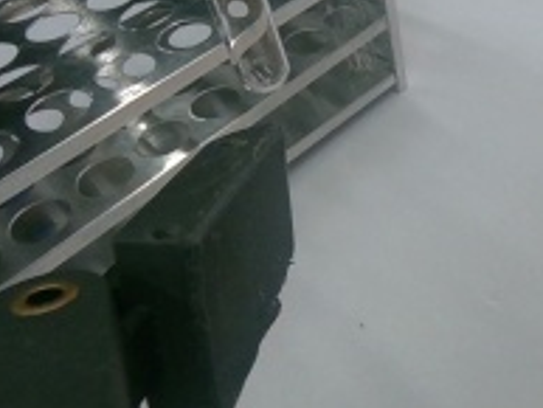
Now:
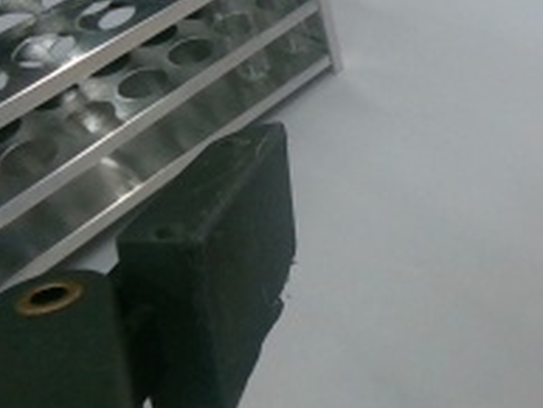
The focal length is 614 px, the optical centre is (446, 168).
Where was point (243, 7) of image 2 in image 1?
[312, 25]
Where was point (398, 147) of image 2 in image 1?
[466, 171]
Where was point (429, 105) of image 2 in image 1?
[496, 128]
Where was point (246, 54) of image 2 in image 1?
[316, 75]
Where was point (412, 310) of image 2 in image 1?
[489, 345]
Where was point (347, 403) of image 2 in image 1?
out of view
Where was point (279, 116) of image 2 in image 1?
[342, 135]
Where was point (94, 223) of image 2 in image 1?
hidden
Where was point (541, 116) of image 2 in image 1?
out of view
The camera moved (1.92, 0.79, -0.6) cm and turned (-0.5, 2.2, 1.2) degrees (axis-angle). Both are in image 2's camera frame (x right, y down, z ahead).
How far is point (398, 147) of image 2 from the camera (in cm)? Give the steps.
Same point in image 1: (466, 171)
Lens distortion: small
Without the rotation = (466, 171) rotated by (0.5, -2.2, -1.2) degrees = (442, 165)
Parallax in x = 442 - 398 = 44 px
Pixels from centre = 442 - 446 = -4 px
Depth = (focal length * move right - pixels from centre * move ahead) / parallax = (614 * 1.92 - (-4) * (-0.6)) / 44 = (1178.88 - 2.4) / 44 = 1176.48 / 44 = 26.7 cm
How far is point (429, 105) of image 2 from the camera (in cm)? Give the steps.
Same point in image 1: (496, 128)
Lens distortion: small
Without the rotation = (496, 128) rotated by (0.5, -2.2, -1.2) degrees = (471, 122)
Parallax in x = 471 - 429 = 42 px
Pixels from centre = 471 - 446 = 25 px
Depth = (focal length * move right - pixels from centre * move ahead) / parallax = (614 * 1.92 - 25 * (-0.6)) / 42 = (1178.88 - (-15)) / 42 = 1193.88 / 42 = 28.4 cm
